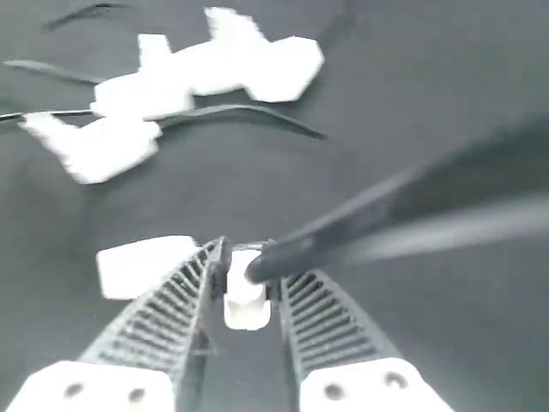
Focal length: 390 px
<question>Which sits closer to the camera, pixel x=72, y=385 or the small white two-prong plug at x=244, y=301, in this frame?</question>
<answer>Pixel x=72, y=385.</answer>
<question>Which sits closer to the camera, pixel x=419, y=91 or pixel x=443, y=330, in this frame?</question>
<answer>Pixel x=443, y=330.</answer>
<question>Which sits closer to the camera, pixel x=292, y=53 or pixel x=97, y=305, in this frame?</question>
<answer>Pixel x=97, y=305.</answer>
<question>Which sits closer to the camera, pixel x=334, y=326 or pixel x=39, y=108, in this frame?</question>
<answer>Pixel x=334, y=326.</answer>
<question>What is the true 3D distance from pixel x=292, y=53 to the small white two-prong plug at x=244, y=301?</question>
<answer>0.211 metres.</answer>
